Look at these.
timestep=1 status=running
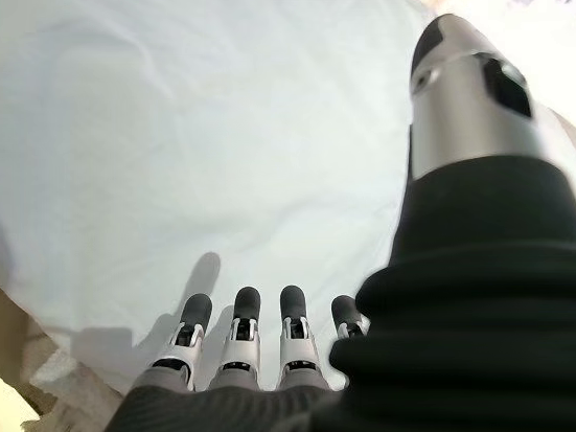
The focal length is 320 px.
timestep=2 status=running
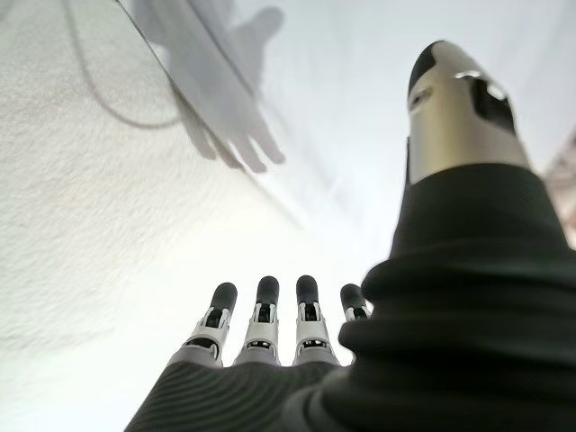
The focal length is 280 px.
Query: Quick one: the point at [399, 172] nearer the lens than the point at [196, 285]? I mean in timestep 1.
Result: no
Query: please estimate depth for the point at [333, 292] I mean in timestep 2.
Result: Somewhere near 45.4 centimetres.
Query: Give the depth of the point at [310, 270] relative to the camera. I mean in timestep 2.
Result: Maybe 39.4 centimetres.
